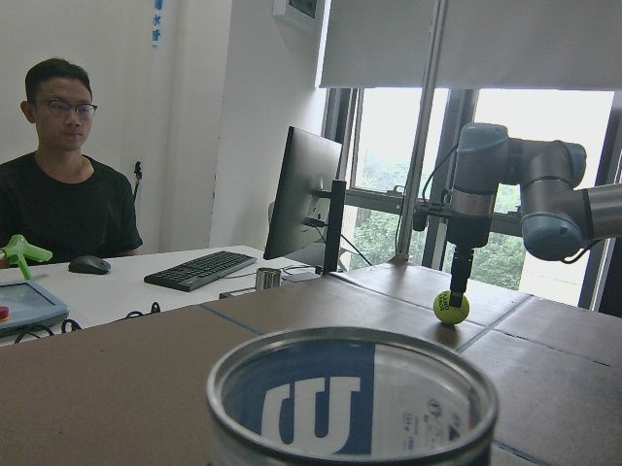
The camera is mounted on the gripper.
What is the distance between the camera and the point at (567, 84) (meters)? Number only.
2.118
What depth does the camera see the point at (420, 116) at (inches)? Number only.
53.6
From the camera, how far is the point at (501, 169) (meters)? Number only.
0.735
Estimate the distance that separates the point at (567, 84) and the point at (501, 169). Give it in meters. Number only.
1.753
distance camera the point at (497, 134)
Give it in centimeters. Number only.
72.3
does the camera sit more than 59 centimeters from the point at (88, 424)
no
